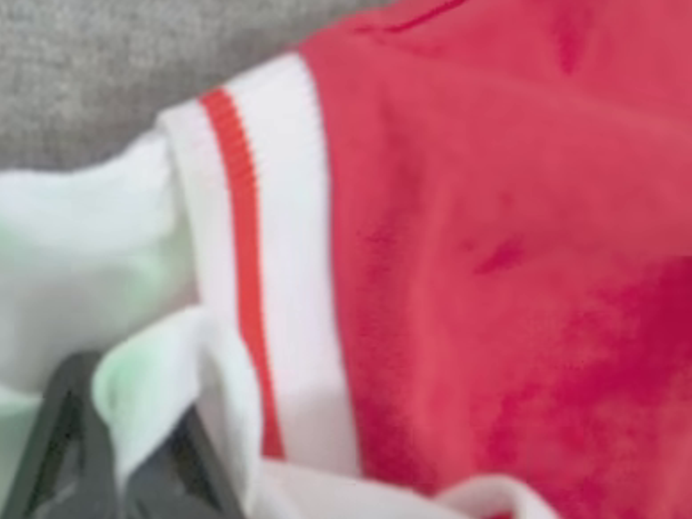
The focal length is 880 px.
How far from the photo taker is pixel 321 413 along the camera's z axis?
4.23 inches

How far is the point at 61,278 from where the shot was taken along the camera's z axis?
90mm

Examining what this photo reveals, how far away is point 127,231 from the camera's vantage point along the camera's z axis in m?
0.093

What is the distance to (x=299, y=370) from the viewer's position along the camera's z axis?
106 mm

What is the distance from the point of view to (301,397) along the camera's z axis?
0.348ft

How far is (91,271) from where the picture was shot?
9.2 cm

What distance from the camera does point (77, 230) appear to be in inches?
3.55

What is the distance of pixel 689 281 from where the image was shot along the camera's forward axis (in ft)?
0.466

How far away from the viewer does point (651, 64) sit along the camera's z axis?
14.3 cm
